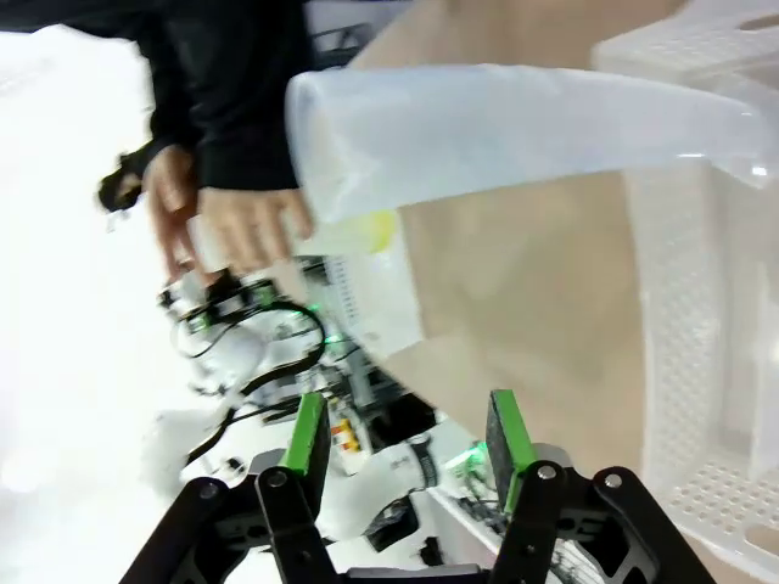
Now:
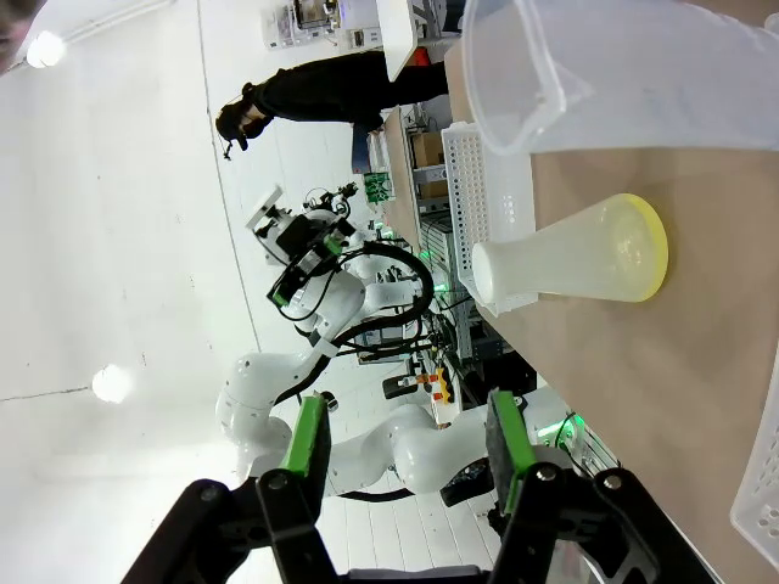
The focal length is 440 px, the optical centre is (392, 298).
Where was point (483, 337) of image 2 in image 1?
[380, 382]
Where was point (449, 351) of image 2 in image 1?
[350, 399]
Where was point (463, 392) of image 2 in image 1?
[371, 438]
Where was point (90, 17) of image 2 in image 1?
out of view
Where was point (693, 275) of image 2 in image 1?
[563, 293]
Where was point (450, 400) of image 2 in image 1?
[360, 448]
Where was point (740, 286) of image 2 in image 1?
[609, 296]
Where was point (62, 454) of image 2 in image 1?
out of view
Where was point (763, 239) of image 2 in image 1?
[624, 249]
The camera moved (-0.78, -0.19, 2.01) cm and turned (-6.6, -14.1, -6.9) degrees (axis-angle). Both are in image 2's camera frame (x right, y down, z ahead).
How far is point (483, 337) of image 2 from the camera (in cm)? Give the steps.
Same point in image 1: (380, 382)
Lens distortion: small
With the camera's turn undone = (380, 382) rotated by (6.6, 14.1, 6.9) degrees = (482, 336)
Disparity in x = 482 - 483 = -1 px, too small to triangulate
Estimated depth ≈ 210.4 cm
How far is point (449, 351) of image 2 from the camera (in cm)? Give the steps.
Same point in image 1: (350, 399)
Lens distortion: small
With the camera's turn undone = (350, 399) rotated by (6.6, 14.1, 6.9) degrees = (450, 348)
Disparity in y = 348 - 351 = -3 px, too small to triangulate
Estimated depth ≈ 219.2 cm
